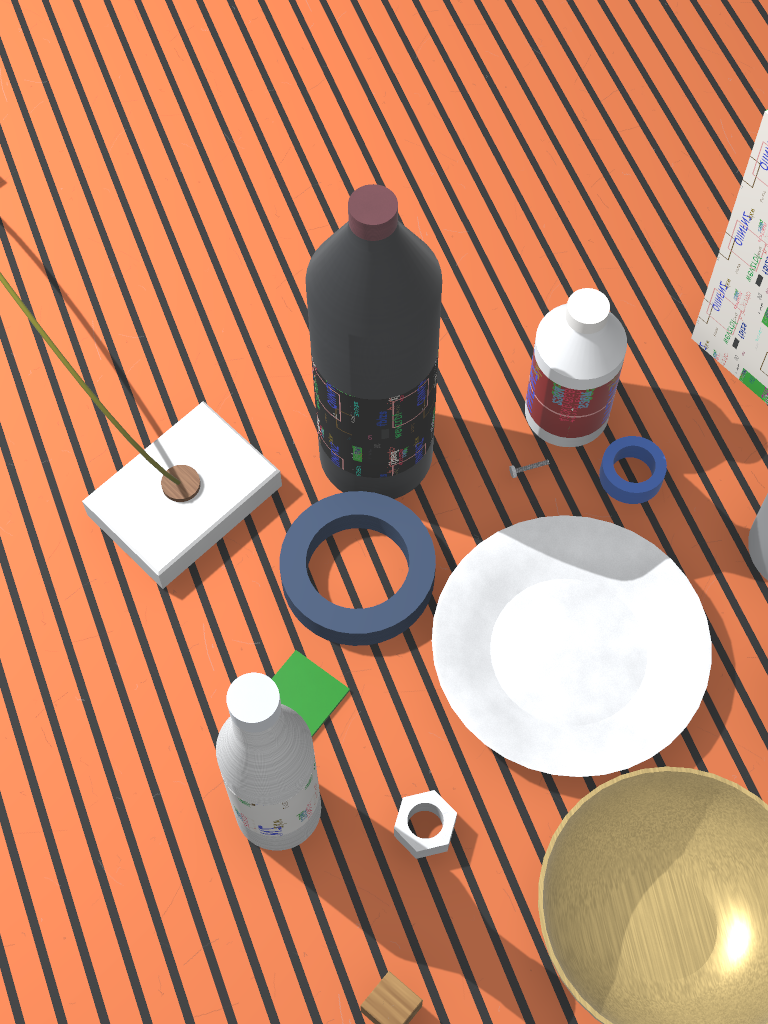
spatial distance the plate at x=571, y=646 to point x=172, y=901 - 33 centimetres.
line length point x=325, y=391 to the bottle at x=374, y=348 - 9 centimetres.
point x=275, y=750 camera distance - 93 centimetres.
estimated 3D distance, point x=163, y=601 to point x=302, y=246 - 33 centimetres.
